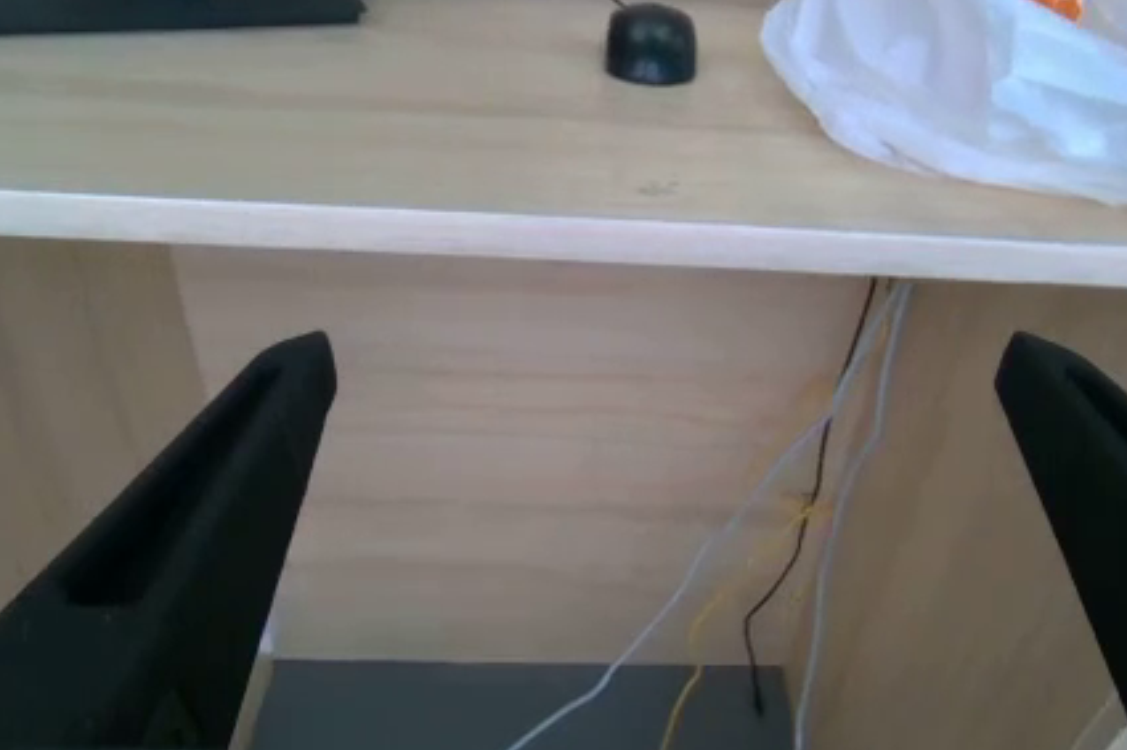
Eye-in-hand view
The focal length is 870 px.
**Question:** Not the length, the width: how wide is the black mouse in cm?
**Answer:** 5.0 cm

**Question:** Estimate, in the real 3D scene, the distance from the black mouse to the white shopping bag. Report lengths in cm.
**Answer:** 23.5 cm

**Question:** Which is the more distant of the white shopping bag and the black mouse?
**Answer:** the black mouse

